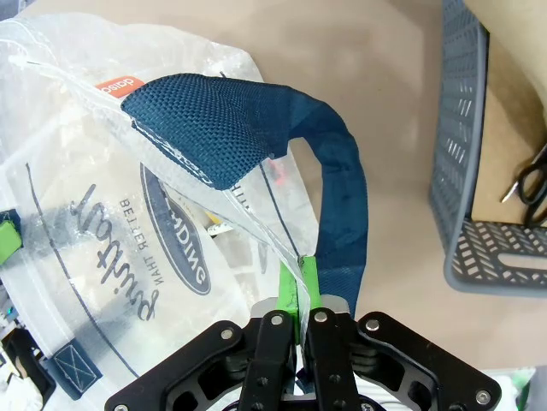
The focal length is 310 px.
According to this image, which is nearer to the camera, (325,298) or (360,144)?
(325,298)

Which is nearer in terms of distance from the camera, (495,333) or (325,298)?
(325,298)

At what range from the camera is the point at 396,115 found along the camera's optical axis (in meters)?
0.281

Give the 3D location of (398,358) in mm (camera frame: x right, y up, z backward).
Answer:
(41, -45, -85)

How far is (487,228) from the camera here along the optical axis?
0.255m

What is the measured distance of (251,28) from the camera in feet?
1.004

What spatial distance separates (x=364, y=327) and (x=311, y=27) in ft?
0.980

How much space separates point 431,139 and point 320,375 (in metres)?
0.272

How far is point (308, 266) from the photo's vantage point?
14.1 centimetres

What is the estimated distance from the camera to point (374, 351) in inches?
3.65

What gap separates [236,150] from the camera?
12.4 cm

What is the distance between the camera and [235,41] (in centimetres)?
31.7

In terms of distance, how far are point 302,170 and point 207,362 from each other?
26.7cm

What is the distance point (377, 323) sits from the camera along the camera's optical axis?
9.9cm

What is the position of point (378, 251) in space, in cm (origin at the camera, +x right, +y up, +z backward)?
(12.1, -4.0, -32.8)

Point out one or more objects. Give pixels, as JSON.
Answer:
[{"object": "navy handle", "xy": [338, 197]}]

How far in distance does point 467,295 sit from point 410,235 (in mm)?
106

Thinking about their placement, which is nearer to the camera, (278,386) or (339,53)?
(278,386)
